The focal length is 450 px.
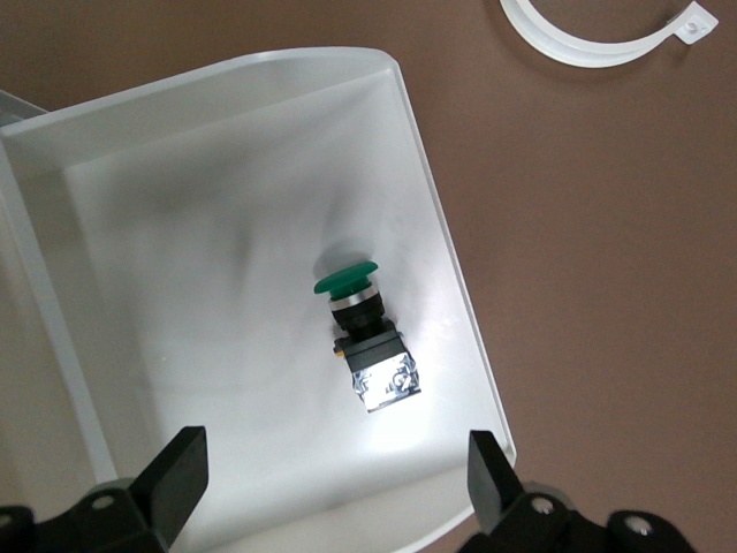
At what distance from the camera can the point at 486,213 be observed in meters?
0.34

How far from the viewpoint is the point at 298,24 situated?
0.33m

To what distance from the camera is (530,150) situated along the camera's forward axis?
1.125ft

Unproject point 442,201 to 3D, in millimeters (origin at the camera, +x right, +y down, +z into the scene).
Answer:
(55, -60, 344)

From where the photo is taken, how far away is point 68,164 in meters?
0.26

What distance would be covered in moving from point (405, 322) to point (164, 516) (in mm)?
181

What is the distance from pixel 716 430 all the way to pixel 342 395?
312mm

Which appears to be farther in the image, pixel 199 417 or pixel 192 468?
pixel 199 417

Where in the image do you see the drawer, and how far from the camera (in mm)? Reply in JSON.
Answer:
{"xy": [174, 230], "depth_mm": 270}

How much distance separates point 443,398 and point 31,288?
0.753ft

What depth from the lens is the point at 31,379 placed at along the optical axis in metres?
0.21

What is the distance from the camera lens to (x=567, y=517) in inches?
3.98

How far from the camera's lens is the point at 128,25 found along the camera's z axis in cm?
33.1

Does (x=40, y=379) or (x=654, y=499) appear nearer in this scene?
(x=40, y=379)

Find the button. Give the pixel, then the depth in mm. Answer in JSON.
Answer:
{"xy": [363, 328], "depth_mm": 250}

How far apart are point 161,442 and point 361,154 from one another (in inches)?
8.56

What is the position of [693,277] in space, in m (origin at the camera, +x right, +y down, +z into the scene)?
(0.257, -0.001, 0.352)

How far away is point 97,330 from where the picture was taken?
26.8cm

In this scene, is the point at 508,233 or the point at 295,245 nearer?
the point at 295,245
